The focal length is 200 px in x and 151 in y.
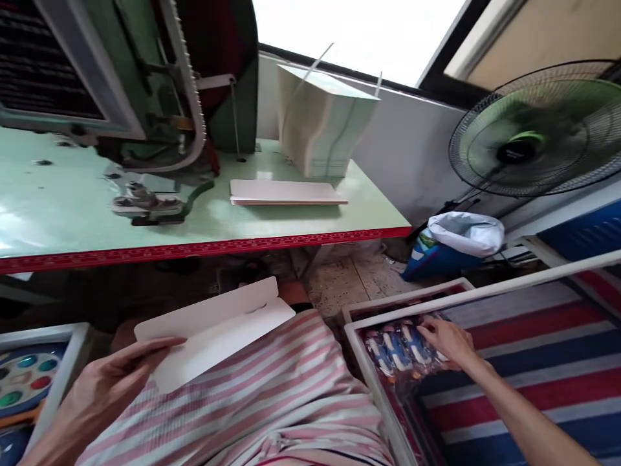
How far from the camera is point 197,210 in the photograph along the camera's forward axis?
1.300 ft

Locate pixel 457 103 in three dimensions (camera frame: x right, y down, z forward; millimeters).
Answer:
(643, -750, 837)

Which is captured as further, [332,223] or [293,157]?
[293,157]

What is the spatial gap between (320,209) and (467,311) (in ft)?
2.78

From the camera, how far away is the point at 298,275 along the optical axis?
3.510 ft

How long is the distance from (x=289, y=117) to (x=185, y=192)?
345mm

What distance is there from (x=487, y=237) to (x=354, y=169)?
86.6cm

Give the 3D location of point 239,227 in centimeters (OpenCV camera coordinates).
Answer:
(-12.8, -1.3, 38.3)

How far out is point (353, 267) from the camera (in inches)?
50.30

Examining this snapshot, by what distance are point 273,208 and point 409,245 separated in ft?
3.79

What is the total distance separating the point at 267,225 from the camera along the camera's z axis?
1.314ft

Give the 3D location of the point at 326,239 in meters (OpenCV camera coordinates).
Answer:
(0.034, 0.017, 0.424)

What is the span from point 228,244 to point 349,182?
397 millimetres

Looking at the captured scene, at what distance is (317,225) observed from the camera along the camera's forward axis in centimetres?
43.2

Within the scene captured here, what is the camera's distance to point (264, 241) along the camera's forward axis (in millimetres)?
384

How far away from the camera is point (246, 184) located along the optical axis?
0.47m

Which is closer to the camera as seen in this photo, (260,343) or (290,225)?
(290,225)

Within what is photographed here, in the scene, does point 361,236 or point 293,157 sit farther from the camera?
point 293,157

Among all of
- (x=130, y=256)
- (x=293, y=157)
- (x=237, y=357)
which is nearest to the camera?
(x=130, y=256)

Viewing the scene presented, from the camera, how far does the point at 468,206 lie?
142.3 centimetres

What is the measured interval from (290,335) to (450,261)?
43.49 inches

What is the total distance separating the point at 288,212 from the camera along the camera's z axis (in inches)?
17.41

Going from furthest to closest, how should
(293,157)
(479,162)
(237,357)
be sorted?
(479,162) > (293,157) > (237,357)
